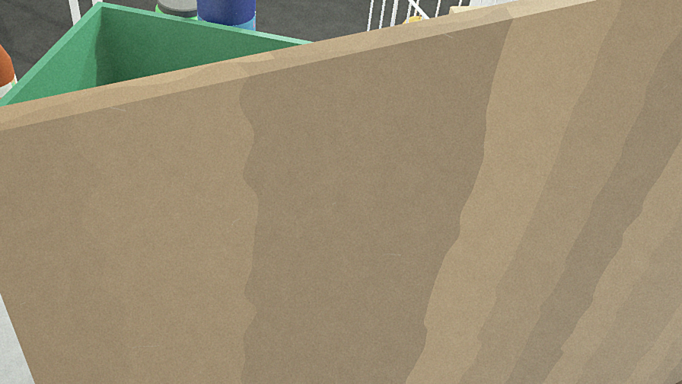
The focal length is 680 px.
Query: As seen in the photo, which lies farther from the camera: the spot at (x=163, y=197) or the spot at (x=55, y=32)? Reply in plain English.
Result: I think the spot at (x=55, y=32).
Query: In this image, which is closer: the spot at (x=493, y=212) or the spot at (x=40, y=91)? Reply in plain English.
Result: The spot at (x=493, y=212) is nearer.
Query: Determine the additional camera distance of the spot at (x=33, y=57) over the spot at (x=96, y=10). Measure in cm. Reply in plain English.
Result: 133.8 cm farther.
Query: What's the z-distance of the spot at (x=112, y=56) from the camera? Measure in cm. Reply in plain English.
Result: About 104.4 cm.
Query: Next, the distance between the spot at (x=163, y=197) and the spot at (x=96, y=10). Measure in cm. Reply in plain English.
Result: I get 66.5 cm.
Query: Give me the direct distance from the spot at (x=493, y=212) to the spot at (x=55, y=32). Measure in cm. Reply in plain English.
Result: Around 222.5 cm.
